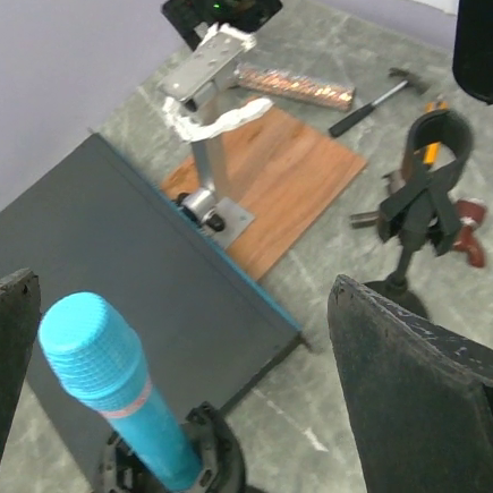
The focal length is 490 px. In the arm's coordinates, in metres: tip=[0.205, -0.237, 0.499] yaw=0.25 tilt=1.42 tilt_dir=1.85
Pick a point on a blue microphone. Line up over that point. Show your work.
Blue microphone: pixel (90, 342)
Where the gripper would land: (279, 451)
Gap right in the picture ≈ -0.062 m
Gap up in the picture ≈ 0.007 m
Picture right, in the arm's axes = (cos(yaw), sin(yaw)) = (cos(0.25), sin(0.25)) = (0.969, 0.247)
Picture up, in the arm's axes = (-sin(yaw), cos(yaw)) = (-0.247, 0.969)
Move = gap right × picture right + gap up × picture up = -0.062 × (0.969, 0.247) + 0.007 × (-0.247, 0.969) = (-0.062, -0.009) m
Goal = tip + move = (0.205, -0.237) + (-0.062, -0.009) = (0.143, -0.246) m
Length of the move = √((-0.062)² + (-0.009)²) = 0.063 m
Lined up before the move (within 0.02 m)? 0.063 ≥ 0.02, so no
